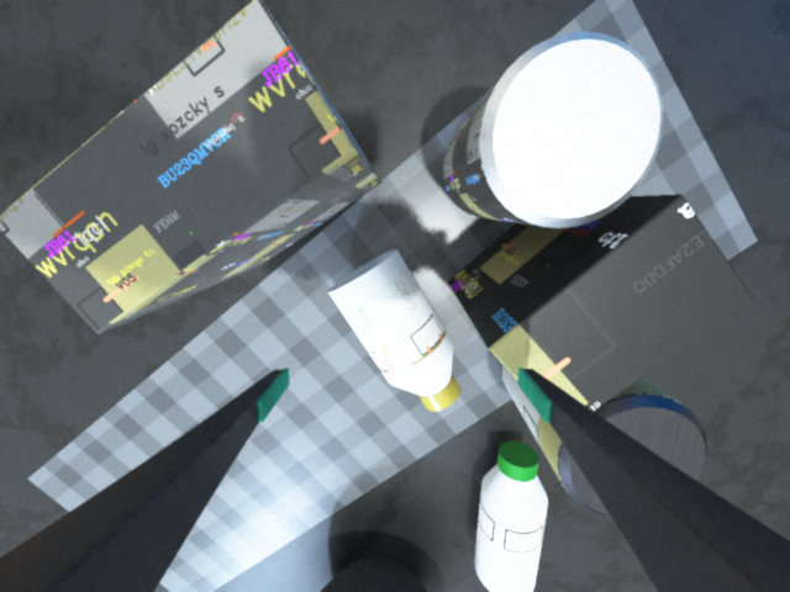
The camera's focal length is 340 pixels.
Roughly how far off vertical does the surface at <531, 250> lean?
~0°
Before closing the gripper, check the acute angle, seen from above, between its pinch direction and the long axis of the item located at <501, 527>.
~89°
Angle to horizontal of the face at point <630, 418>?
~0°
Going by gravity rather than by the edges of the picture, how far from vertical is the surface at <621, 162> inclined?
~90°
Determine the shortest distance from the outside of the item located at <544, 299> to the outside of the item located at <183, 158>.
~87 mm
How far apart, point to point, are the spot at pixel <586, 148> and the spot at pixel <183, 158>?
~134 mm
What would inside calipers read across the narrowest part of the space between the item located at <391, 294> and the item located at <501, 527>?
~69 mm
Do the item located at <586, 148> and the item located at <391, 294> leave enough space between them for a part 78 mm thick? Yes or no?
no
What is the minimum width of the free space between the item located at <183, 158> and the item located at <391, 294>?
~41 mm
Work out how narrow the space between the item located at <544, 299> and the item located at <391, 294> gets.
~18 mm
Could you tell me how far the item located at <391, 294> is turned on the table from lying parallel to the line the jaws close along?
~60°
